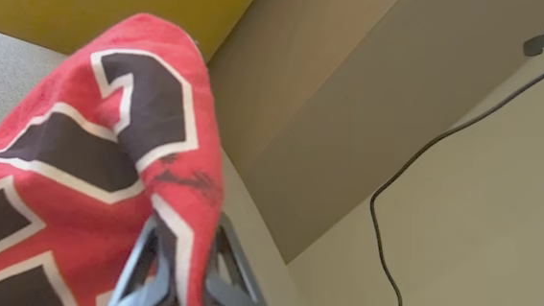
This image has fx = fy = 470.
is pixel 408,121 nearer to camera compared to pixel 399,20
1. Yes 2. No
Answer: 2.
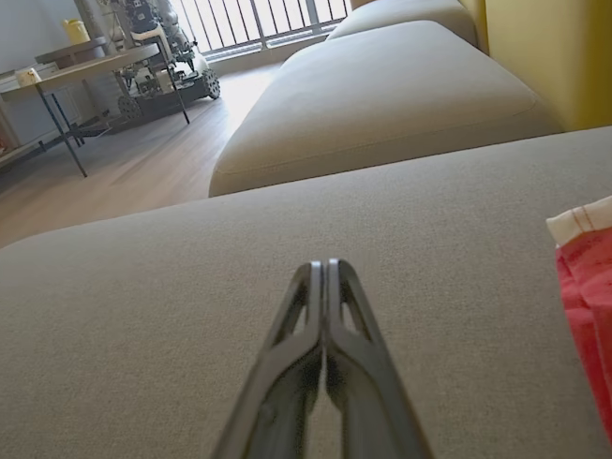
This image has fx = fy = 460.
is pixel 435,57 nearer to camera compared to pixel 417,138
1. Yes 2. No
Answer: 2.
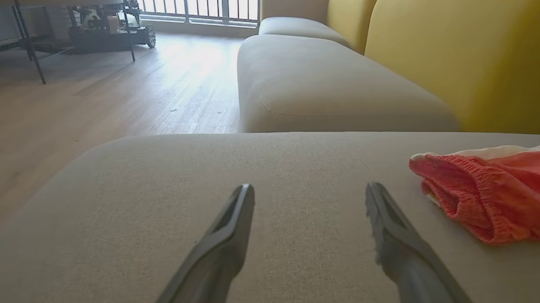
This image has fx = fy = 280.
is the wooden floor at 53,114 nearer to camera compared to the yellow sofa at 488,46
1. Yes 2. No
Answer: 2.
